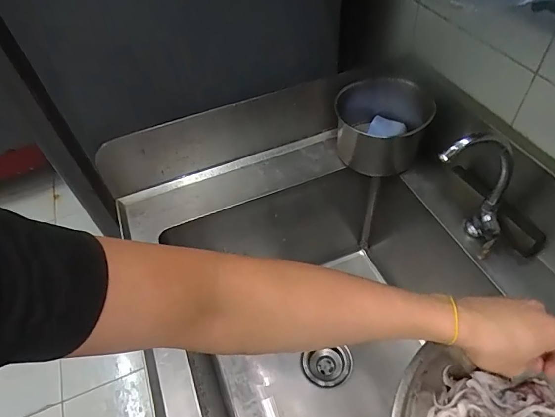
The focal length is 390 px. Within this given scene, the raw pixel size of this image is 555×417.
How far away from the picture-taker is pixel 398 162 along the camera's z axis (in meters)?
0.817

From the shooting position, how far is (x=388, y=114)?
941mm

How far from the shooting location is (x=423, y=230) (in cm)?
106.2

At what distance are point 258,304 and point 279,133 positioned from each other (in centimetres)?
58.1

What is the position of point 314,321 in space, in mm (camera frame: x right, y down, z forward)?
(34, 103, 356)

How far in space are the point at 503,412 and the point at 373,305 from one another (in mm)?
285

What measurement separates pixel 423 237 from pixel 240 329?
2.797 feet

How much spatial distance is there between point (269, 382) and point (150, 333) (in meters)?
0.711

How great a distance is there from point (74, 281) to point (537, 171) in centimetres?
71.0

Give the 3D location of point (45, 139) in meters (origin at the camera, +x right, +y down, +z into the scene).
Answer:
(-0.464, -0.137, 0.783)

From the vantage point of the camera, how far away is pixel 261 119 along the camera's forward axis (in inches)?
32.36

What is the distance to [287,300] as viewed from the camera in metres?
0.347

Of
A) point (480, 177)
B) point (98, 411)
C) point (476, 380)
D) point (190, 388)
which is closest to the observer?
point (476, 380)

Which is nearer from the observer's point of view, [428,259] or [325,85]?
[325,85]

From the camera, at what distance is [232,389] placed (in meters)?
0.907

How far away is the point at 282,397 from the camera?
89.9 cm

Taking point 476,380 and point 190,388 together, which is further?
point 190,388

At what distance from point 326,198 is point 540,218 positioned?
41.6 cm

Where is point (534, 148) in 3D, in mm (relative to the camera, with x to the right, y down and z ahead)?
(443, -103, 673)

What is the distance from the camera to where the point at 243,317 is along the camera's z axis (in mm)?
336

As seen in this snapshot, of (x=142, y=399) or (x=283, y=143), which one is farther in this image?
(x=142, y=399)

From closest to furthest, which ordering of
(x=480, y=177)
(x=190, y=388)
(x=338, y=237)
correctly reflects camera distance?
(x=190, y=388), (x=480, y=177), (x=338, y=237)

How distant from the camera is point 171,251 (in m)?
0.320
